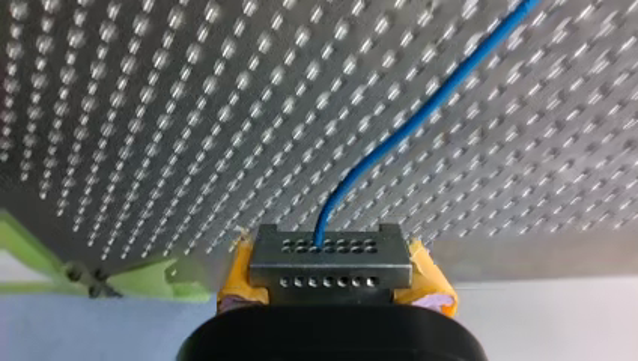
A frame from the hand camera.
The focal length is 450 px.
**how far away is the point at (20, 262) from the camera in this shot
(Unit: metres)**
Approx. 0.422 m.

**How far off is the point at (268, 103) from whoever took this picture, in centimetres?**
Approx. 25.8 cm.

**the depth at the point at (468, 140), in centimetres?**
Approx. 26.4 cm.

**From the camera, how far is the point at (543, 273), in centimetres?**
Approx. 35.3 cm.

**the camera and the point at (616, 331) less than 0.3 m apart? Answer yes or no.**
No.

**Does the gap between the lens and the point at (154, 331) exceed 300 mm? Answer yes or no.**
Yes.

